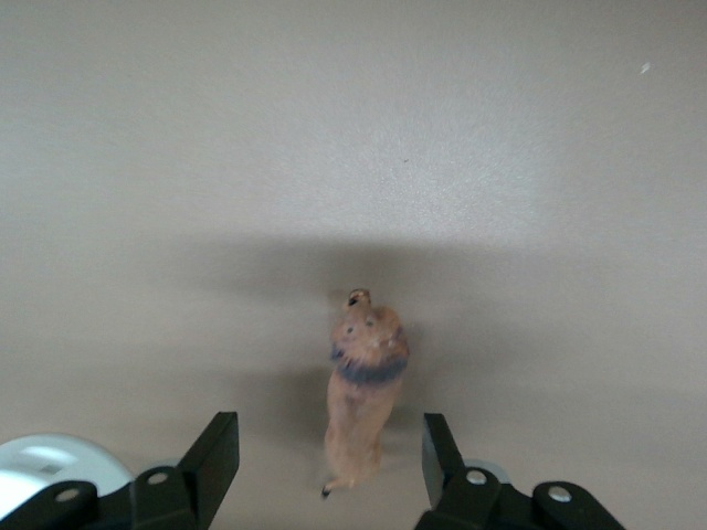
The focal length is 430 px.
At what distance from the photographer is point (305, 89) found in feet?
0.72

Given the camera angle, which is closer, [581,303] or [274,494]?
[581,303]

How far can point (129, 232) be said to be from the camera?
23.3cm

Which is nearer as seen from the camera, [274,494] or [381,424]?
[381,424]

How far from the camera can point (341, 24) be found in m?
0.21

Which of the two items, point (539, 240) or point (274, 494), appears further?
point (274, 494)

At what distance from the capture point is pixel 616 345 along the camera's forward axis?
8.93 inches

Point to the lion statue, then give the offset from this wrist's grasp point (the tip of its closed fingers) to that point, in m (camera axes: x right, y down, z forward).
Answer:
(360, 392), offset (0.012, -0.014, 0.005)

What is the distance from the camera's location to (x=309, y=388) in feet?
0.78

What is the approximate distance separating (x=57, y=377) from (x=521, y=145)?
0.29 meters

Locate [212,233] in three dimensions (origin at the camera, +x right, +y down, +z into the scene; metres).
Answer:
(-0.078, -0.020, 0.230)

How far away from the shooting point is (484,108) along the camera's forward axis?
21.5 cm

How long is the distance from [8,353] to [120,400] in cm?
7.0

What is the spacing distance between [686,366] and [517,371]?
0.09 metres

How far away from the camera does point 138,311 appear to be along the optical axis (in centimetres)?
23.8

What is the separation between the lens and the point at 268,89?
220 mm

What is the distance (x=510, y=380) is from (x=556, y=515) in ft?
0.47

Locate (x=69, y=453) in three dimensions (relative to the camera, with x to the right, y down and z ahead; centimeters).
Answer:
(-16.2, 10.3, 23.9)
